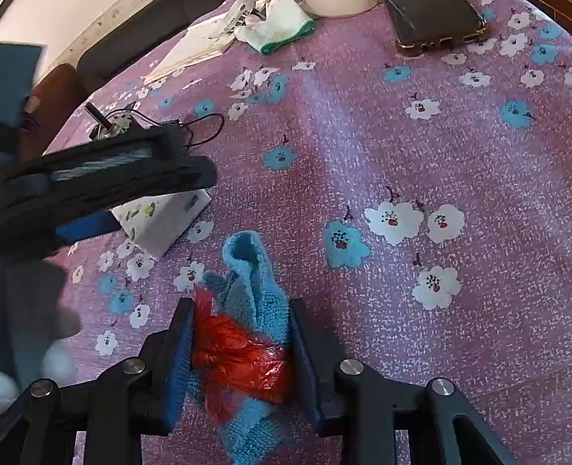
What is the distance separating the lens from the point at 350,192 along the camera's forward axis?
148mm

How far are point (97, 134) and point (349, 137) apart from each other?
21.1cm

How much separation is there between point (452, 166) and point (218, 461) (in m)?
0.17

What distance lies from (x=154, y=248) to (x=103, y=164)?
84 mm

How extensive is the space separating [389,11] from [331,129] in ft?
0.51

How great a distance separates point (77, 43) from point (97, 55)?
0.987 ft

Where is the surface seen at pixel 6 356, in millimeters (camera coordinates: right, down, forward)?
(-107, 51, 78)

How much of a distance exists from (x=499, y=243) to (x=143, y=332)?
7.22 inches

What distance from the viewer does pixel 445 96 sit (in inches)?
6.25

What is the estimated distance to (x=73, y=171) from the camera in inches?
3.62

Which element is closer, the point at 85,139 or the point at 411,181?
the point at 411,181

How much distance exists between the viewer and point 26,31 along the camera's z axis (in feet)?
3.82

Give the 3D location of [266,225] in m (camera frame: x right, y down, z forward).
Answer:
(-0.010, -0.004, 0.163)

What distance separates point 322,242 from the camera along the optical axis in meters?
0.14

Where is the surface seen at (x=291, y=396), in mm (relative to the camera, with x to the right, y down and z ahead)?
(4, 64, 110)

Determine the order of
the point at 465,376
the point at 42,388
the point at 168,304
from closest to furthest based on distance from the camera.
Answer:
the point at 42,388
the point at 465,376
the point at 168,304

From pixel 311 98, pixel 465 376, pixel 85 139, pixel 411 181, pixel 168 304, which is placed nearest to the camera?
pixel 465 376

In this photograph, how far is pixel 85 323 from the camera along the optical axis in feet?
0.60

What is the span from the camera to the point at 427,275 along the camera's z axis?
0.12 meters

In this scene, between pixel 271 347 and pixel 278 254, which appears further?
pixel 278 254

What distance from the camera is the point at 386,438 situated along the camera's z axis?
0.05 meters

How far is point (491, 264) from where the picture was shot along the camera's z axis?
105 millimetres
